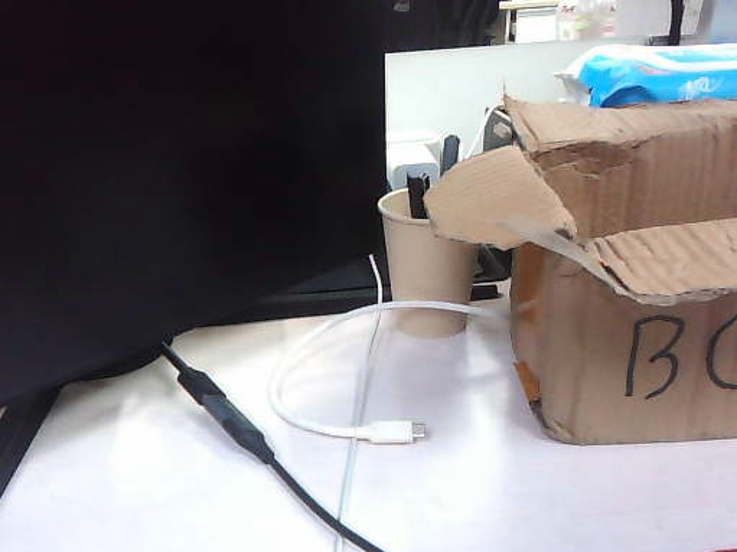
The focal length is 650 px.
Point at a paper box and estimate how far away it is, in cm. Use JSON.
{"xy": [648, 281], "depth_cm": 24.7}
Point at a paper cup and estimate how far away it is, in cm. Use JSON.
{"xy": [430, 267], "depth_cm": 44.9}
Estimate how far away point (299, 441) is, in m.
0.378
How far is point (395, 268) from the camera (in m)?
0.466
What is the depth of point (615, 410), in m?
0.349
